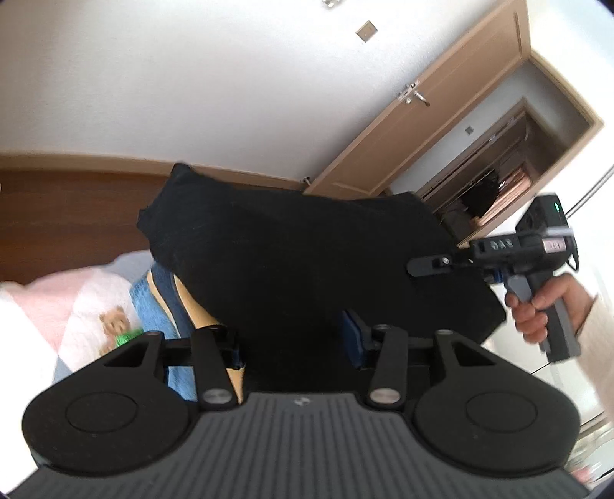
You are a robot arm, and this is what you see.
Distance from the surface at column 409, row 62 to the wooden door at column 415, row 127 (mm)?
roughly 503 millimeters
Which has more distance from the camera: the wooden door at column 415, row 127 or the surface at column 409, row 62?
the wooden door at column 415, row 127
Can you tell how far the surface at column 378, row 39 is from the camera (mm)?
roughly 994 millimeters
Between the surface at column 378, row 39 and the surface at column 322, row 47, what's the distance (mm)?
roughly 289 millimeters
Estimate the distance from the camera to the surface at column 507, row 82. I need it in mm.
roughly 2178 millimeters
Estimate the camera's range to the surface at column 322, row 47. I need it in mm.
roughly 946 millimeters
